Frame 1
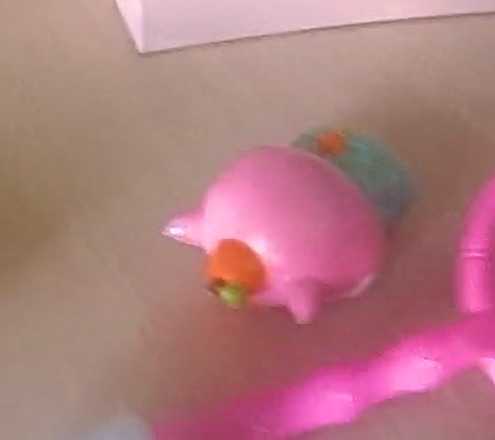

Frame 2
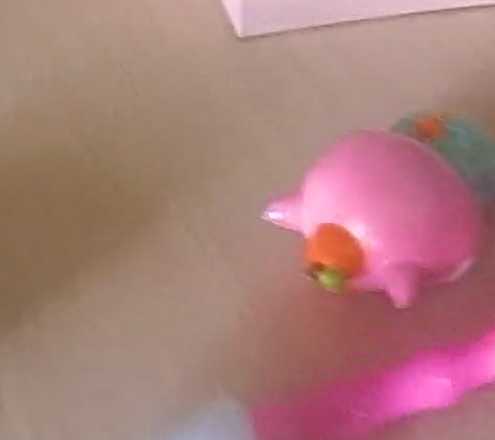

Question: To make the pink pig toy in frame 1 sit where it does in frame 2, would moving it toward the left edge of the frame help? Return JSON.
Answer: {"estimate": "no"}

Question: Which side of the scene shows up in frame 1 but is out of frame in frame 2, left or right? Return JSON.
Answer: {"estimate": "right"}

